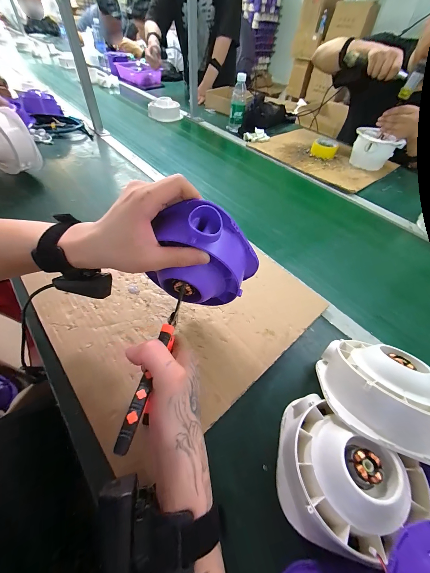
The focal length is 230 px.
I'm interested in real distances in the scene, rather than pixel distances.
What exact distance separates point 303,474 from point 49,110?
121.6 centimetres

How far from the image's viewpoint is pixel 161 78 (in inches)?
54.57

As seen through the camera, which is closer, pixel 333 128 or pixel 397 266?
pixel 397 266

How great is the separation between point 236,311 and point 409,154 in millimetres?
976

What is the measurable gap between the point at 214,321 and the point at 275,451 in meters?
0.19

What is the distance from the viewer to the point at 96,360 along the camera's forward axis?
317 millimetres

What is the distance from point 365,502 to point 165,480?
0.578 ft

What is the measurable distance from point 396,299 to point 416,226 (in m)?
0.30

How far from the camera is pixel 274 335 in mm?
362

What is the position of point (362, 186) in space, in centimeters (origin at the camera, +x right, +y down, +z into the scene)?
(48.3, -32.6, 74.4)

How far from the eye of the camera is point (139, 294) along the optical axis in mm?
397

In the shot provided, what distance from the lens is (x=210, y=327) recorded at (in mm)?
365

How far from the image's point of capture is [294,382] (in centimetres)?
33.2

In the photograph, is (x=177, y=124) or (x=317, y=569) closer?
(x=317, y=569)

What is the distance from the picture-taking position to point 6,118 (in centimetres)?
51.7

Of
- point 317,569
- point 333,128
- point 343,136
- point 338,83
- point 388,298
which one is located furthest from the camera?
point 333,128

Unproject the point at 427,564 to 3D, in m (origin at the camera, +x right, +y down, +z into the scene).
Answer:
(0.150, 0.196, 0.160)

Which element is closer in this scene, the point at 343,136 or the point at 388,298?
the point at 388,298

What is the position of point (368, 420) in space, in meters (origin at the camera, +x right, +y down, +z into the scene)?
(0.166, 0.145, 0.245)

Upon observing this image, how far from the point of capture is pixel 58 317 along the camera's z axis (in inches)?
13.95

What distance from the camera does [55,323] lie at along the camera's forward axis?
1.137 ft

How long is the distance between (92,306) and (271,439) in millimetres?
327

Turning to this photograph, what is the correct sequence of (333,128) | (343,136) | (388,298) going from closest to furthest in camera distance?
(388,298), (343,136), (333,128)
